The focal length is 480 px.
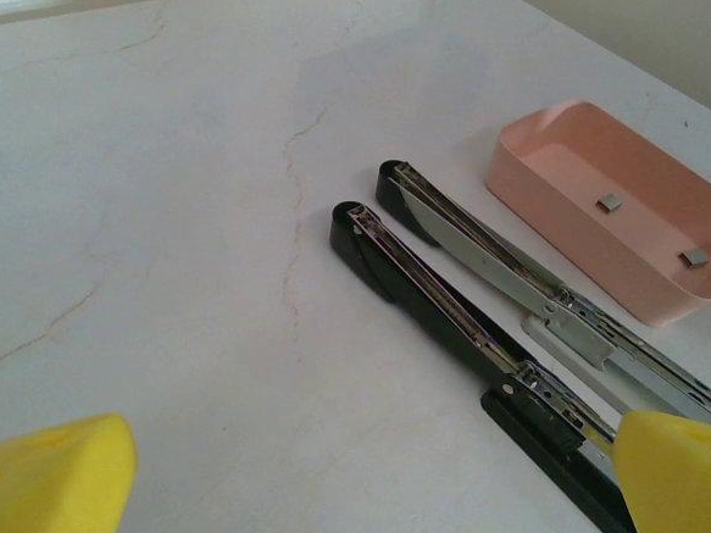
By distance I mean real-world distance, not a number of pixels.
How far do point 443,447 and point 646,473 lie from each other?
0.168m

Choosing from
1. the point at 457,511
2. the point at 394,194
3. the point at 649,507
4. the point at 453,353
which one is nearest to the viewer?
the point at 649,507

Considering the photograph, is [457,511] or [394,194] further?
[394,194]

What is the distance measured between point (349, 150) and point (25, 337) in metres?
0.240

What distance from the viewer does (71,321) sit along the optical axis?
0.246 m

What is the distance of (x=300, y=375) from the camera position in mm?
251

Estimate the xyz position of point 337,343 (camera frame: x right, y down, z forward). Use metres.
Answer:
(-0.010, 0.042, 0.267)

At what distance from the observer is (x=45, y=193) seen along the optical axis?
29.2cm

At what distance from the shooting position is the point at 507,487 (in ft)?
0.769

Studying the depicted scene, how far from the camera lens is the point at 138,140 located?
0.334 m

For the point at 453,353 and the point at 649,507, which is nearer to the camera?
the point at 649,507

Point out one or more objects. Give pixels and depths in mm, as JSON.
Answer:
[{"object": "pink tray", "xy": [633, 278], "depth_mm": 302}]

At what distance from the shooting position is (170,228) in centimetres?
29.3

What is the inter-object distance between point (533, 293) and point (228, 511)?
19.8 centimetres

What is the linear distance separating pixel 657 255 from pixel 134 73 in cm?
43.2

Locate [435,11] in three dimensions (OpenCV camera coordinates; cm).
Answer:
(9.5, -30.1, 55.6)

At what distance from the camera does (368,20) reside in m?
0.510

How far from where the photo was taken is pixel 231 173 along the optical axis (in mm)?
331
